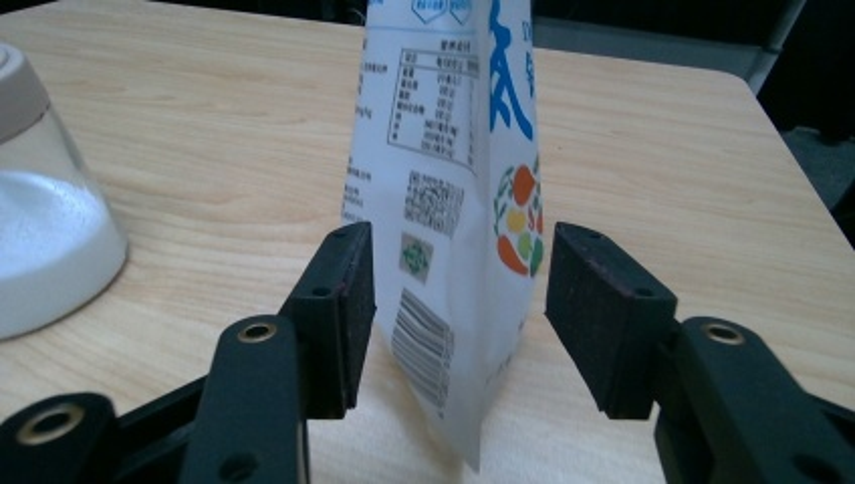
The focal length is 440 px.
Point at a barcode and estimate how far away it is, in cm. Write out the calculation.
Position in the image: (434, 196)
Opposite edges: (425, 224), (440, 180)
Apparent size = sqrt((440 - 425)^2 + (224 - 180)^2) = 46 px
Actual size: about 1.3 cm
Depth = focal length * actual size / apparent size = 440 * 1.3 / 46 = 12.4 cm
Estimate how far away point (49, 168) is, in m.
0.16
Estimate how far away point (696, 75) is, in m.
0.41
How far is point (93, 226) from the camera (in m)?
0.18
